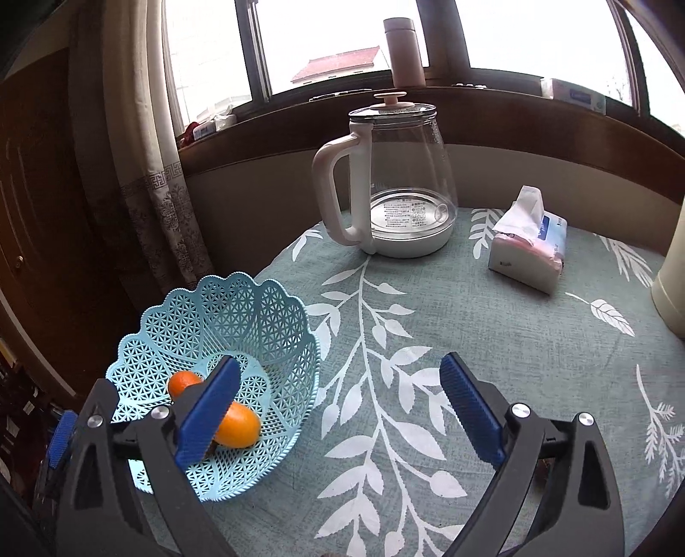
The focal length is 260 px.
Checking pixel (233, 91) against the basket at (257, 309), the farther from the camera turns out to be pixel (233, 91).
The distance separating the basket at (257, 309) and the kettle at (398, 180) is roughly 22 cm.
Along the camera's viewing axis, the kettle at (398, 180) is 29 cm out.
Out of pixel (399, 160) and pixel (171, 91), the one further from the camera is pixel (171, 91).
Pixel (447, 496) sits 12 cm from the camera.
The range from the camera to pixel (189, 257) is 80 cm.
